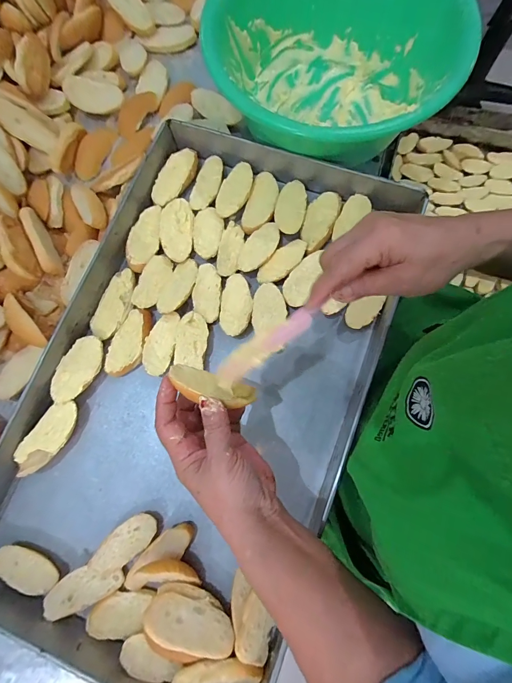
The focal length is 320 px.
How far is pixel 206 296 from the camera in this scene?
412mm

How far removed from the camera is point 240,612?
1.065ft

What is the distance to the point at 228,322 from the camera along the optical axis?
0.405 metres

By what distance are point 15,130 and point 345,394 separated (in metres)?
0.577

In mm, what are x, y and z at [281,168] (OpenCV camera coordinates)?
(34, -235, 433)

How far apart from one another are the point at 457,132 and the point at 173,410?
105.7 cm

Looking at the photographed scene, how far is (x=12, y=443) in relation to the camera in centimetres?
37.3

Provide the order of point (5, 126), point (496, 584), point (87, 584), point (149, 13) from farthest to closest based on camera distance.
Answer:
point (149, 13)
point (5, 126)
point (87, 584)
point (496, 584)

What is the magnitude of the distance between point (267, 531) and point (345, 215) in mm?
376

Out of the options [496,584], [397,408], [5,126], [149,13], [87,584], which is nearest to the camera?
[496,584]

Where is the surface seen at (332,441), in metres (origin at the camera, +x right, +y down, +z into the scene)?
(0.092, 0.119, 0.383)

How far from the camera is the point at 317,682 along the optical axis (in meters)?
0.228

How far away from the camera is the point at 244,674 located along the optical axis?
1.034 ft

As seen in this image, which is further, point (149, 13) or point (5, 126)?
point (149, 13)

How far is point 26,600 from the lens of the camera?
351 mm

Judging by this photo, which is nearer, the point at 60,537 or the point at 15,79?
the point at 60,537

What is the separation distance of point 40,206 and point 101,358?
23.3 centimetres

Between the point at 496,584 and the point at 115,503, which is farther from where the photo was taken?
the point at 115,503

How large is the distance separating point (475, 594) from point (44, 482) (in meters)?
0.439

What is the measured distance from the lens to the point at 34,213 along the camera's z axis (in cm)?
42.7

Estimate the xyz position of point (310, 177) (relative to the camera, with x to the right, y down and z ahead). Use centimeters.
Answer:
(7.2, -21.9, 42.7)

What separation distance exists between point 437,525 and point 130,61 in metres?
0.704

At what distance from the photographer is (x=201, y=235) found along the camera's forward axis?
430mm
